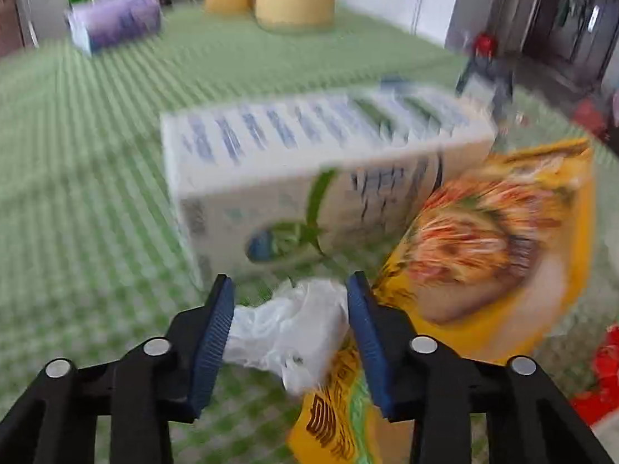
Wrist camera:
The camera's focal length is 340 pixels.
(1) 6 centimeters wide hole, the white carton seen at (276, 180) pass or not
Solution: Nope
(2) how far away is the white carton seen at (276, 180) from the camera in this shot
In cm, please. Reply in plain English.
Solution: It's roughly 16.3 centimeters from the lens.
